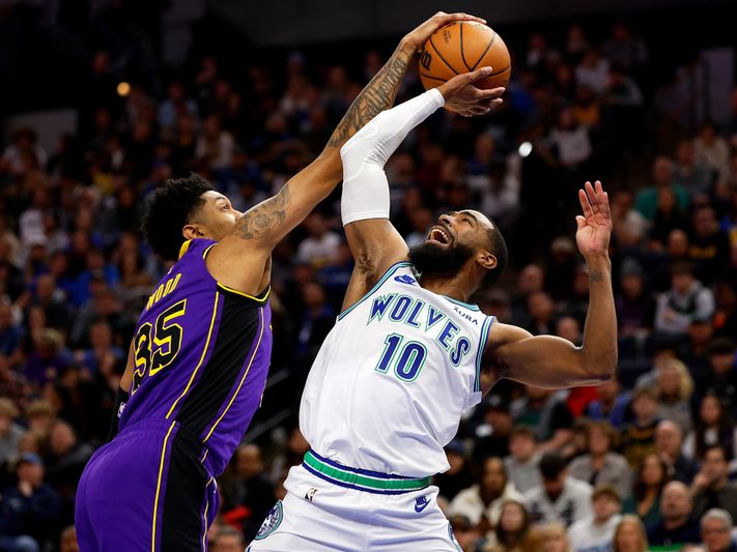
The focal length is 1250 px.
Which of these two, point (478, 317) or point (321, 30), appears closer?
point (478, 317)

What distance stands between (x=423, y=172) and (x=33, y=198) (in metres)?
5.65

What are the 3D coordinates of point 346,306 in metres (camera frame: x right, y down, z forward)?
(-0.09, 0.13, 5.22)

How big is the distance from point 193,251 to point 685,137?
39.7 feet

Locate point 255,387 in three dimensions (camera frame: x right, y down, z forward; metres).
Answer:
(-0.45, 0.45, 5.01)

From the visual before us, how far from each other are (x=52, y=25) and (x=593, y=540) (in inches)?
602

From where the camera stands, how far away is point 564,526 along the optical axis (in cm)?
957

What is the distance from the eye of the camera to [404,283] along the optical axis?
5.07 m

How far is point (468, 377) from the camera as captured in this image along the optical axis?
4.94 meters

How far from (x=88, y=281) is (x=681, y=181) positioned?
23.4 ft

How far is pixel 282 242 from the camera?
1436 cm

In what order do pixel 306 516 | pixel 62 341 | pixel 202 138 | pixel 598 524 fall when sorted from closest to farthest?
pixel 306 516, pixel 598 524, pixel 62 341, pixel 202 138

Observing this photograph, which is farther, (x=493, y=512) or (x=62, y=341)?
(x=62, y=341)

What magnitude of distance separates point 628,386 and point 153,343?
25.0 ft

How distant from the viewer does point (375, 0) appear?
2035cm

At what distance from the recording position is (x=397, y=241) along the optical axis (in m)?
5.26

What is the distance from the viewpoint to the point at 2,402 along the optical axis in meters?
11.9

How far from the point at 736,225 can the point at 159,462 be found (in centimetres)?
966

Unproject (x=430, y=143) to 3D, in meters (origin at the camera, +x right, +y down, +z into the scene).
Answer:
(0.80, -1.71, 16.07)

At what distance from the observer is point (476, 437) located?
37.3 feet

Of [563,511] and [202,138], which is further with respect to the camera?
[202,138]

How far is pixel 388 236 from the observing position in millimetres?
5239

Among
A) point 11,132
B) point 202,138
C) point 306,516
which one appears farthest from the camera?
point 11,132
